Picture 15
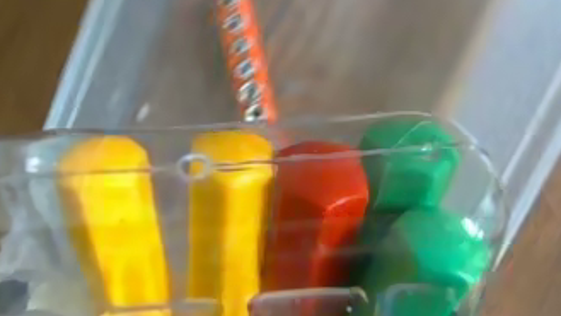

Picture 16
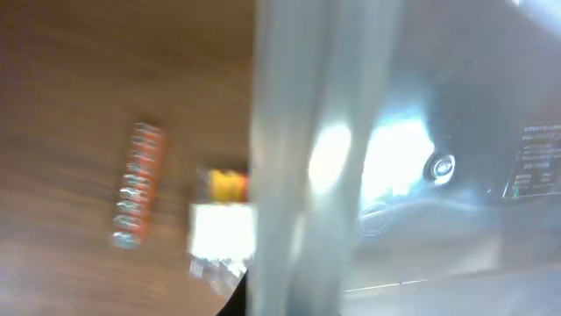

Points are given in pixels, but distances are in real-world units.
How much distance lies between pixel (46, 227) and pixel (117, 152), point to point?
about 9.4cm
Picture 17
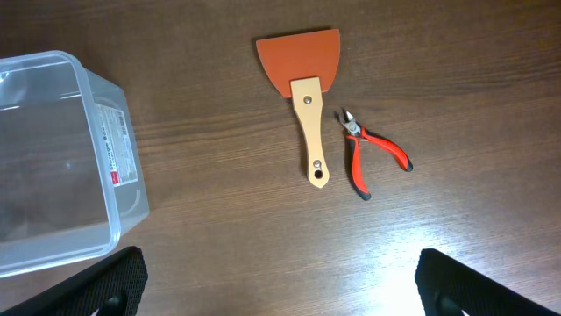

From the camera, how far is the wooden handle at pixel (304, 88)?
about 33.4cm
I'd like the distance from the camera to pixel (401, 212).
about 35.9cm
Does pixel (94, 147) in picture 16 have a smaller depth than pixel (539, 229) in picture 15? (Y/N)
Y
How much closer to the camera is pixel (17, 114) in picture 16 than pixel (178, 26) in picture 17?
8.5cm
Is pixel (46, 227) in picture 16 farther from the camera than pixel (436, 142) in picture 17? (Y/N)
N
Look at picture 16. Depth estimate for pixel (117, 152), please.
about 28.2cm
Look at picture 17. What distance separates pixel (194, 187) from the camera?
about 35.2cm
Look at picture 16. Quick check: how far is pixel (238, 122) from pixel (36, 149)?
about 19.2cm
